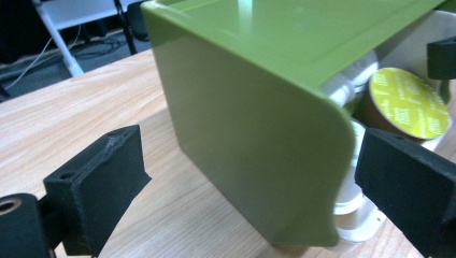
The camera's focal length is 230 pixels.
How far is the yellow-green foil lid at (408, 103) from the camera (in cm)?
13.4
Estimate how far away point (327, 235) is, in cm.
10.1
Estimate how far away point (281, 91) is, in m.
0.080
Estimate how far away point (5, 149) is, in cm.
23.2
